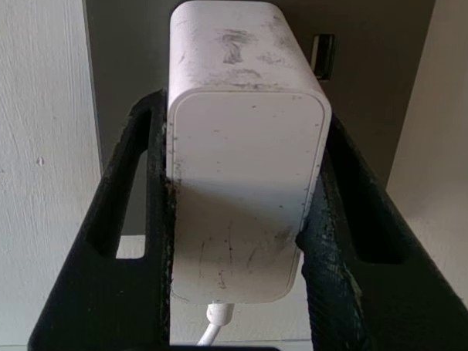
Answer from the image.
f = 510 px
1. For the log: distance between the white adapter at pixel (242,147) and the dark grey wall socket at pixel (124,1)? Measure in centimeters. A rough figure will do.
5 centimeters
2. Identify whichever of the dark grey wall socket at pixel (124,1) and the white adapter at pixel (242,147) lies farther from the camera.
the dark grey wall socket
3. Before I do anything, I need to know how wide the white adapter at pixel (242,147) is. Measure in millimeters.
29 millimeters
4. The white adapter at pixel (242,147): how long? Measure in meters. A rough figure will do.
0.07 meters
